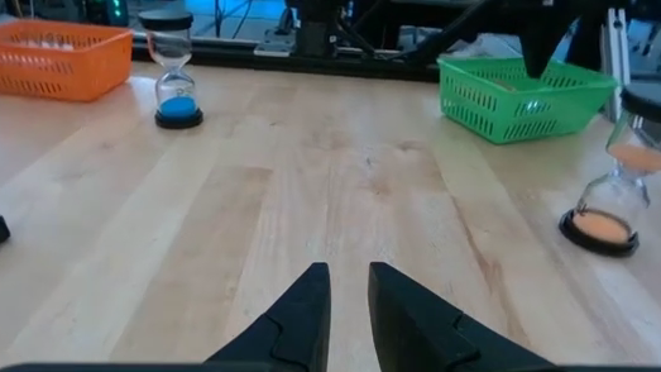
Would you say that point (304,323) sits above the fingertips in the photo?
no

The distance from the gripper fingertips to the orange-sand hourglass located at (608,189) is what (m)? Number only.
0.23

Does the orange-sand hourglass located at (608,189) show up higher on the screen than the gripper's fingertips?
yes

